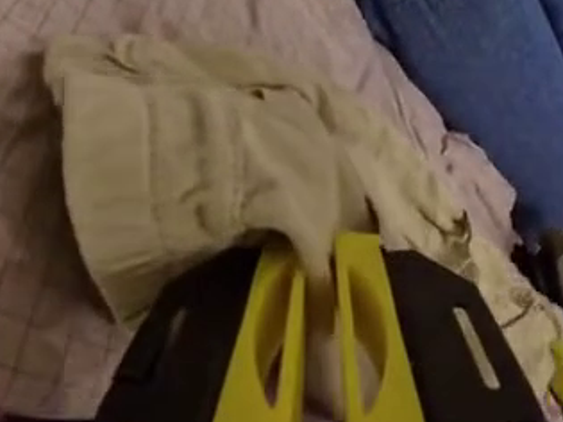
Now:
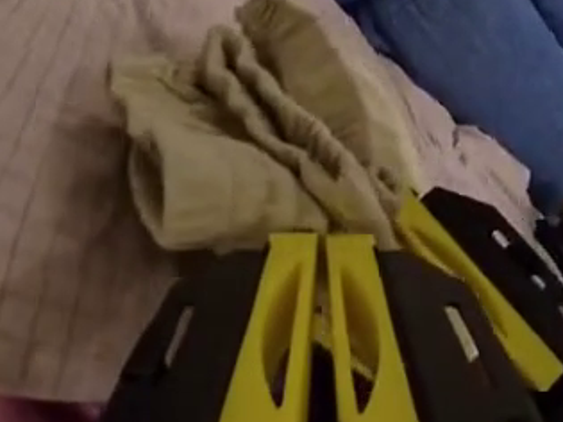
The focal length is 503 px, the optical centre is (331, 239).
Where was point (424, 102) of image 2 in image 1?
[416, 101]
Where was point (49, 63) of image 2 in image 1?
out of view
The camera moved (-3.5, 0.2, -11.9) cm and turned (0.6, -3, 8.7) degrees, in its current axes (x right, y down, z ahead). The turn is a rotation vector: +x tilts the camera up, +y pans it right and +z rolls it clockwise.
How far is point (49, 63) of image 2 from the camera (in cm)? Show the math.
Same point in image 1: out of view, so can't triangulate
Depth by eye ≈ 44.3 cm
